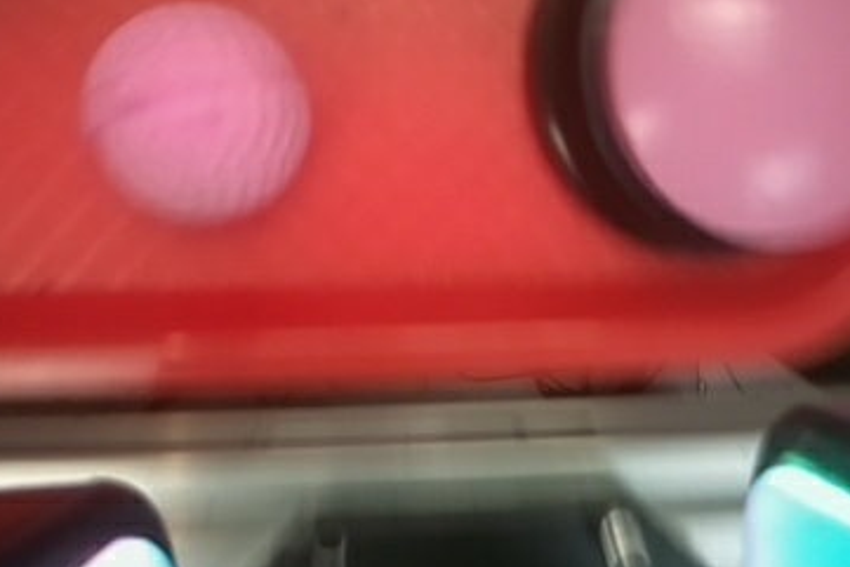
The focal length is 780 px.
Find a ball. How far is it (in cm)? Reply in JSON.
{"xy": [194, 97], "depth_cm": 13.0}
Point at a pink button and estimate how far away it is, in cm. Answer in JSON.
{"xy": [775, 69], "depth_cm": 14.7}
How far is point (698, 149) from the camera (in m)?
0.150
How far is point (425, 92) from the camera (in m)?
0.172
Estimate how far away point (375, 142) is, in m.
0.172
